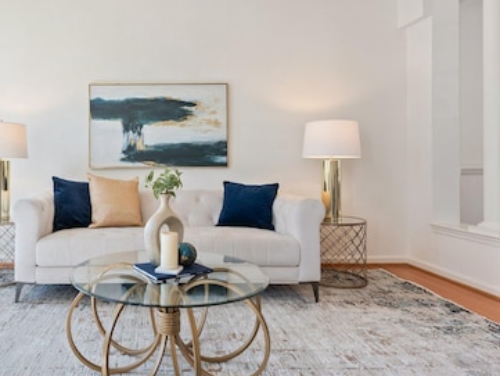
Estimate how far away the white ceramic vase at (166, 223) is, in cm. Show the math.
Edges: (172, 198), (145, 254)
Actual span: about 30.4 cm
Span in pixels = sqrt((172 - 145)^2 + (254 - 198)^2) = 62 px
Focal length: about 440 px
Distance = focal length * actual span / span in pixels = 440 * 30.4 / 62 = 215.7 cm
